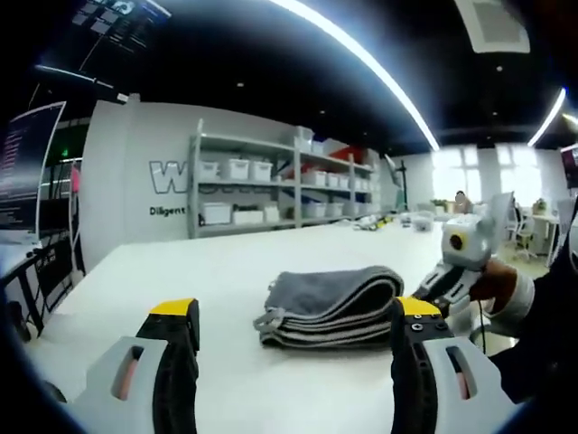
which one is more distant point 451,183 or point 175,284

Point 451,183

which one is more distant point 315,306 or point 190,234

Point 190,234

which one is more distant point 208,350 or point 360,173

Point 360,173

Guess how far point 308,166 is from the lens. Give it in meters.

About 3.87 m

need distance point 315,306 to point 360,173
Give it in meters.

About 5.10 m

